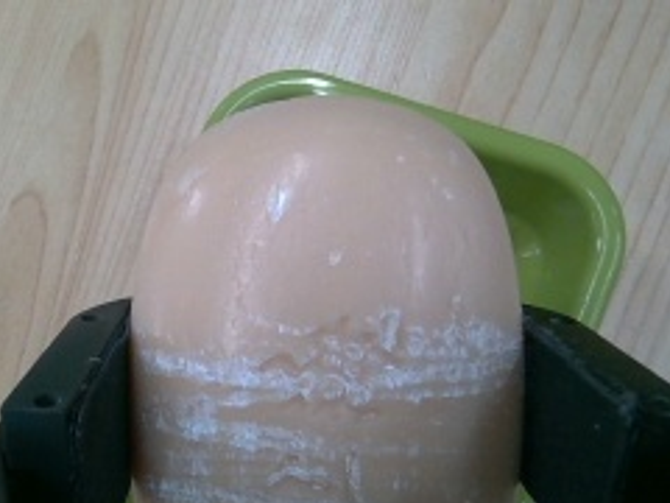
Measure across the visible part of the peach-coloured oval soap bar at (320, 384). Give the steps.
Actual span ≈ 5.0 cm
Edge pixels: (135, 384), (520, 384)
Span in pixels = 520 - 135 = 385 px
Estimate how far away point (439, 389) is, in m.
0.071
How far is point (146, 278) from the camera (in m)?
0.081
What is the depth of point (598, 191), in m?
0.118
